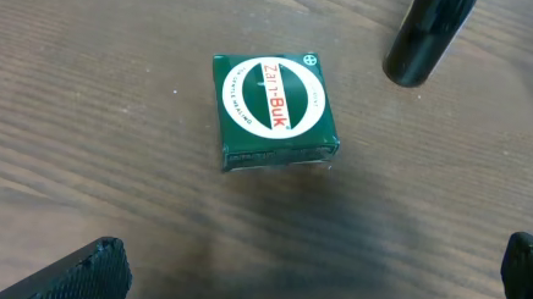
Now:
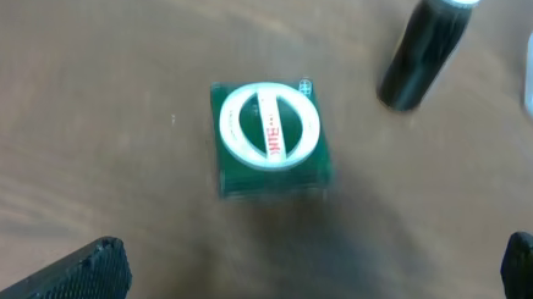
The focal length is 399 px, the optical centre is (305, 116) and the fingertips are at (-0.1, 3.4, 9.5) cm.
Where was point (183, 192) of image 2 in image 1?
[185, 164]
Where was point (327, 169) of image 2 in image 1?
[331, 142]
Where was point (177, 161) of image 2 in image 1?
[179, 134]
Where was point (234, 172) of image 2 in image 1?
[236, 144]
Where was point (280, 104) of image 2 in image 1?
[284, 75]
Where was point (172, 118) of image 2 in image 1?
[174, 91]
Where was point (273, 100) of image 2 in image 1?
[277, 71]
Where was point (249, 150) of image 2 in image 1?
[253, 121]
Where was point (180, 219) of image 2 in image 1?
[181, 191]
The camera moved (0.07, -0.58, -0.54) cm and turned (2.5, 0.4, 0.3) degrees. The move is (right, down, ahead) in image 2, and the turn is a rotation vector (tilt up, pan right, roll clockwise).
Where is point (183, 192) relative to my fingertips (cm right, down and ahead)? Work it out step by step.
Same point in image 1: (185, 164)
Lens distortion: small
Without the rotation = (185, 164) rotated by (-2.5, -0.4, -0.3) degrees = (181, 183)
Parallax in y = 183 - 192 = -9 px, too small to triangulate
Estimated depth ~ 21.8 cm
Right of the camera = (x - centre x) * depth / focal length = (183 - 305) * 21.8 / 399 = -6.7 cm
Down from the camera = (y - centre y) * depth / focal length = (192 - 116) * 21.8 / 399 = 4.2 cm
Offset = (right, down, depth) - fingertips = (-6.7, 4.2, 21.8) - (-0.1, 3.4, 9.5) = (-6.6, 0.8, 12.3) cm
Would closing now pinch that exact spot? no
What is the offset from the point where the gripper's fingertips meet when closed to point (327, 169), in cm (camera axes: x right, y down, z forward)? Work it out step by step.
Same point in image 1: (331, 142)
Lens distortion: small, but the point shifts too little to triangulate reliably
Estimated depth ~ 21.6 cm
Right of the camera = (x - centre x) * depth / focal length = (327 - 305) * 21.6 / 399 = 1.2 cm
Down from the camera = (y - centre y) * depth / focal length = (169 - 116) * 21.6 / 399 = 2.9 cm
Offset = (right, down, depth) - fingertips = (1.2, 2.9, 21.6) - (-0.1, 3.4, 9.5) = (1.3, -0.5, 12.1) cm
Would closing now pinch that exact spot? no
